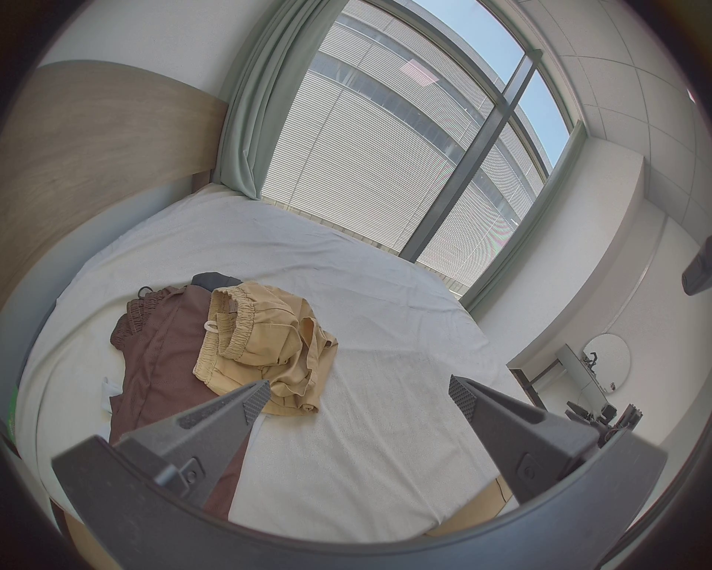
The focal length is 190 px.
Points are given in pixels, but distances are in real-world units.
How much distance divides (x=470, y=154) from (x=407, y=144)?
1.878 feet

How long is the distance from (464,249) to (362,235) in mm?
1040

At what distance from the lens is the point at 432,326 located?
2.922 ft

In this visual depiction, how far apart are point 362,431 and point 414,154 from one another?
1.614m

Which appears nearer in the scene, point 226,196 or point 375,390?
point 375,390

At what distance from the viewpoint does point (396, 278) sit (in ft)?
3.772

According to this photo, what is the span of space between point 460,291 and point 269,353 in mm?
2221

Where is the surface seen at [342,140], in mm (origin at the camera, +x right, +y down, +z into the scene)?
(-86, -948, 1063)

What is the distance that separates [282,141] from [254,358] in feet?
4.124

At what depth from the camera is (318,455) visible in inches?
10.86

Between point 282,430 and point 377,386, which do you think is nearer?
point 282,430

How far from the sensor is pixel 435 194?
4.789ft

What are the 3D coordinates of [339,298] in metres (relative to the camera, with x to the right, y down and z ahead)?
(-0.060, 0.044, 0.693)

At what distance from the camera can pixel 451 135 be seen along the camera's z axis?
3.833 ft

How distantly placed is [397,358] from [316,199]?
1.151 metres

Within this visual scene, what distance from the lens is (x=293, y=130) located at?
0.951 meters

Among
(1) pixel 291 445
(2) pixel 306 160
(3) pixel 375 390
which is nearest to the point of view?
(1) pixel 291 445

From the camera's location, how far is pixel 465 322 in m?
1.184

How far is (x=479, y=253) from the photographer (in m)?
1.794

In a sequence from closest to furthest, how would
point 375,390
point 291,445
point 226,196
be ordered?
point 291,445
point 375,390
point 226,196

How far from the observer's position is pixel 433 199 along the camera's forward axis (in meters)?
1.482

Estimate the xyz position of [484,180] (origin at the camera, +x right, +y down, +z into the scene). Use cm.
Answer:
(111.9, -91.8, 133.9)

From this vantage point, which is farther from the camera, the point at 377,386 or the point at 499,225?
the point at 499,225
